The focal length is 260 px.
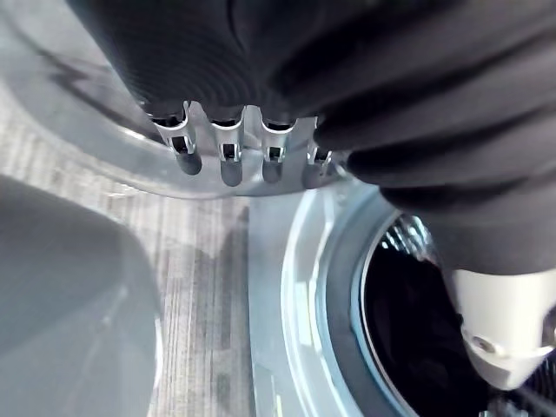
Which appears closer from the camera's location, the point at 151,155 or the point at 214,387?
the point at 151,155

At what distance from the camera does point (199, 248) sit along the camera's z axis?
23.94 inches

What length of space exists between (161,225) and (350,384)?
1.580 feet

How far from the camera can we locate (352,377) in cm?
32.8

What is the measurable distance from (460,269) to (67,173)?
0.69 m

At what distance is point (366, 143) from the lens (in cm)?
6.2

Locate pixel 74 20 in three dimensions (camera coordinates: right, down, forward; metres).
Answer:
(-0.124, -0.115, 0.152)

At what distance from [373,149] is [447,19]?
32 mm

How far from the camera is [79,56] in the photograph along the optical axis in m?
0.17

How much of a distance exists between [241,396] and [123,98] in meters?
0.59

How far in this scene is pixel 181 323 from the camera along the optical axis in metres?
0.55

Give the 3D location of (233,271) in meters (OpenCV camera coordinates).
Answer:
(-0.124, 0.131, 0.625)

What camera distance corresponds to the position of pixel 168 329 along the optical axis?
538 millimetres

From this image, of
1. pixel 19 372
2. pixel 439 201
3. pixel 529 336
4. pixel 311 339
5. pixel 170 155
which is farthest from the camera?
pixel 311 339

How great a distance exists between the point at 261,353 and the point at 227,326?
9.8 centimetres

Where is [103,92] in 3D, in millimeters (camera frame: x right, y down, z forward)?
(-131, -89, 189)

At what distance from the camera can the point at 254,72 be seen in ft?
0.21

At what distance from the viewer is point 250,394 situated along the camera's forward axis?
1.860ft

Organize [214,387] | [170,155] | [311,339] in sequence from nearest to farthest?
1. [170,155]
2. [311,339]
3. [214,387]

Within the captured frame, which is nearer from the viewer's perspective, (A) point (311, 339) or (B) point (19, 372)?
(B) point (19, 372)

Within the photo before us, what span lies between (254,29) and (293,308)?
415 millimetres

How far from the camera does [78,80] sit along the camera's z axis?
0.593 feet

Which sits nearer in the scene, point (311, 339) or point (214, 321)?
point (311, 339)
